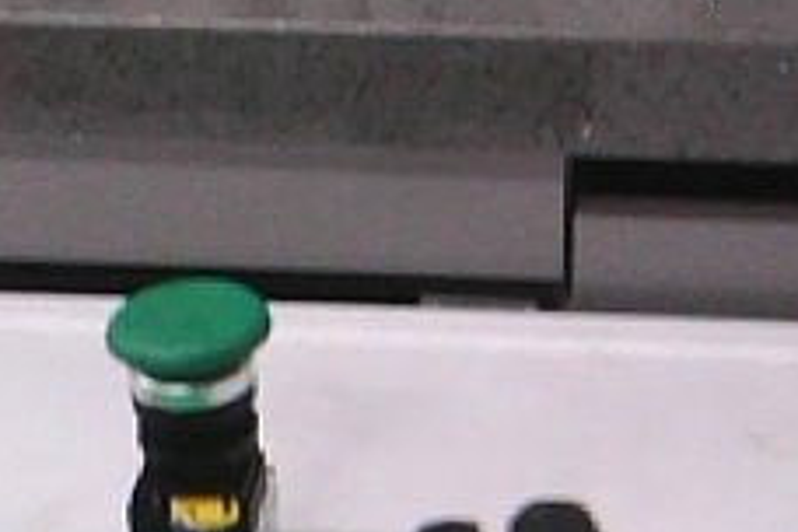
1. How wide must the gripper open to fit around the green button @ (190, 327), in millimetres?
36
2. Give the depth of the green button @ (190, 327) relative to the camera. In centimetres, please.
39.6
